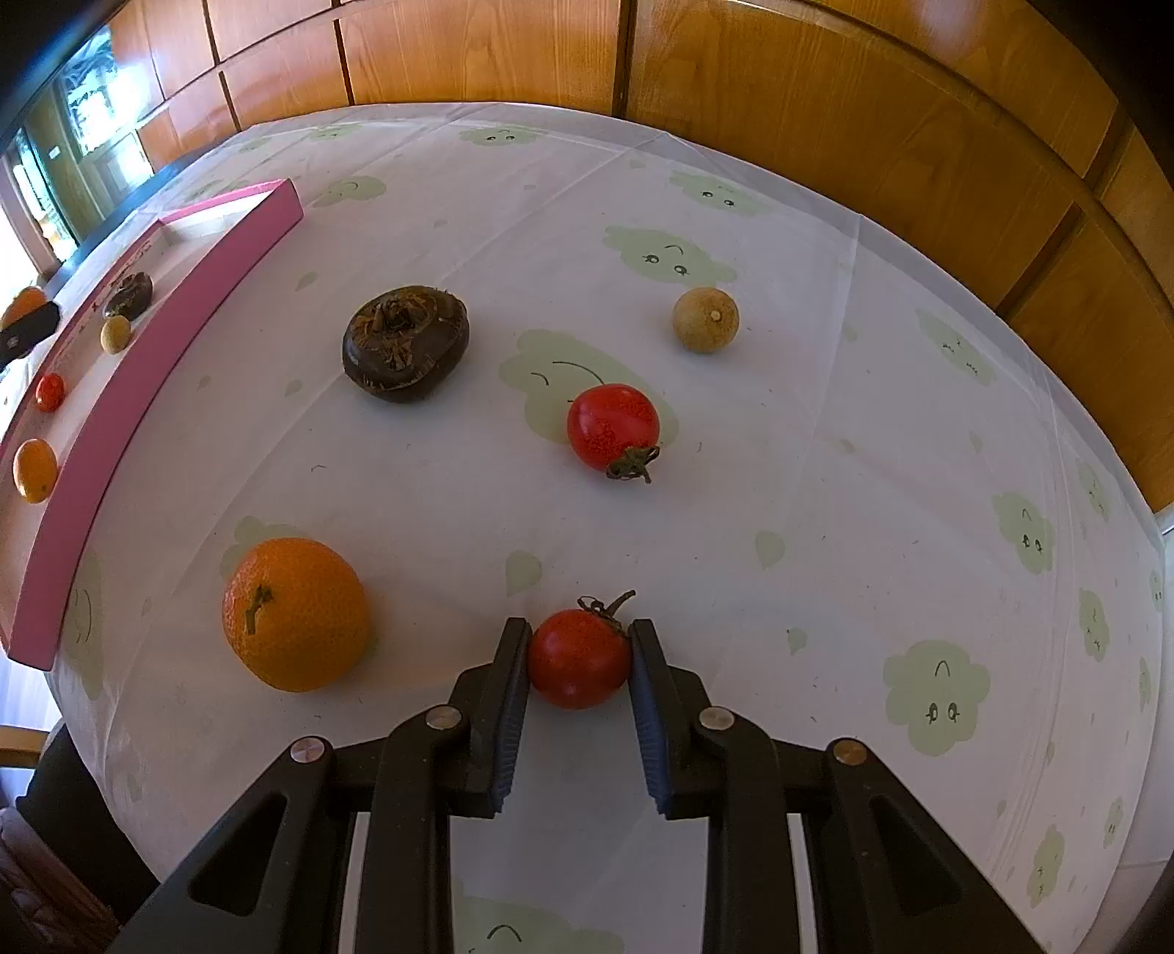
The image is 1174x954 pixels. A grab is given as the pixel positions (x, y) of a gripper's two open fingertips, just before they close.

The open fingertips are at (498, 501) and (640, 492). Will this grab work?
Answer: No

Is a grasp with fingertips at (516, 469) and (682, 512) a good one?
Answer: No

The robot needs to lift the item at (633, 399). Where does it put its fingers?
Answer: [[531, 425], [689, 464]]

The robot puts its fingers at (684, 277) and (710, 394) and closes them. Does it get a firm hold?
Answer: Yes

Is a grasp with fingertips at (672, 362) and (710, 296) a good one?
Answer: Yes

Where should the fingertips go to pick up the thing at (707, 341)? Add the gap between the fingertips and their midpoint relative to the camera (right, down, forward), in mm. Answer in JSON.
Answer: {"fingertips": [[645, 307], [756, 352]], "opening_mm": 48, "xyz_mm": [49, -73, 164]}

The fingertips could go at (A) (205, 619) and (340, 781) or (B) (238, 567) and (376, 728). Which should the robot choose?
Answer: B

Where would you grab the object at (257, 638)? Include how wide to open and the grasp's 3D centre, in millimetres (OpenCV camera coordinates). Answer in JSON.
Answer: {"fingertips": [[289, 725], [343, 520]], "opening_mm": 63, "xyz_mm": [-75, 31, 109]}

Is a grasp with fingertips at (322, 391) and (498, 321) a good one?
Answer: Yes

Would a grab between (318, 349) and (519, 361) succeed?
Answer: Yes

